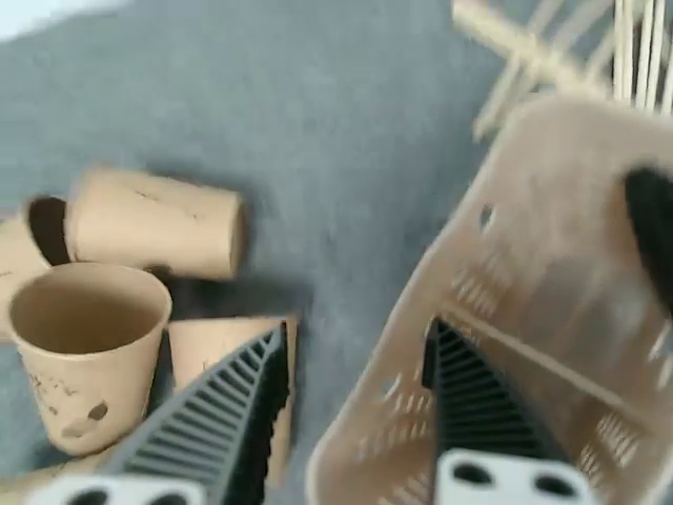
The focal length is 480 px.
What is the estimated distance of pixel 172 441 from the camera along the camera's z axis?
84mm

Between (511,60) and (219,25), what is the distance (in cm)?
19.5

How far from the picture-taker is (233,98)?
12.14 inches

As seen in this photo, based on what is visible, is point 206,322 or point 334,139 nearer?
point 206,322

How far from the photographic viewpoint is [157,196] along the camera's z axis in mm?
250

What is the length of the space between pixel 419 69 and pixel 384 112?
0.04 metres

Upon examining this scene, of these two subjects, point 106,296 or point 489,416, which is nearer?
point 489,416

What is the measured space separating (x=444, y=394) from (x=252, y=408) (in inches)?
1.48

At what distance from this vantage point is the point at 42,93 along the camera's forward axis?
31.8cm

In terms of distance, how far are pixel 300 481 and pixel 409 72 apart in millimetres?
259

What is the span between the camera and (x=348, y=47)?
31.9cm

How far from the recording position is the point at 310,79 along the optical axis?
12.16 inches

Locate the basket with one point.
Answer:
(547, 210)

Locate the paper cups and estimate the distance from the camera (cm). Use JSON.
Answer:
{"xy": [89, 337], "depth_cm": 25.1}

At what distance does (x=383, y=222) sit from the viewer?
287 mm

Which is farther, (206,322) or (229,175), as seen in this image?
(229,175)

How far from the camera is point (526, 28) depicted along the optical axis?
0.32 m

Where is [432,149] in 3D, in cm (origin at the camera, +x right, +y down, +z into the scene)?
(6.7, -6.0, 29.8)

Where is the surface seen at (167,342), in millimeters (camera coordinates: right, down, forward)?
(-92, 56, 280)
